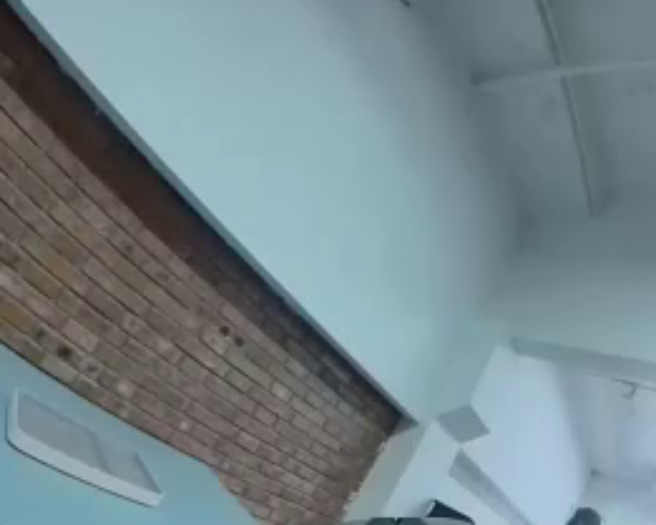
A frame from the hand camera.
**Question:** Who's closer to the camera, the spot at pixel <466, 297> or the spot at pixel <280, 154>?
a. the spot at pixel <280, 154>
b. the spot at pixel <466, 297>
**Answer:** a

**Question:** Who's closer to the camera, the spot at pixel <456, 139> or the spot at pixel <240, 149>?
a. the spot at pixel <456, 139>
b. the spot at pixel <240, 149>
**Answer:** b

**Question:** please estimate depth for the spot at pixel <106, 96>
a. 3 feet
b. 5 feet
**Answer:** a

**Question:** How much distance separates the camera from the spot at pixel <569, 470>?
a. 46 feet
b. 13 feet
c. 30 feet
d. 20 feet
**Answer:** b

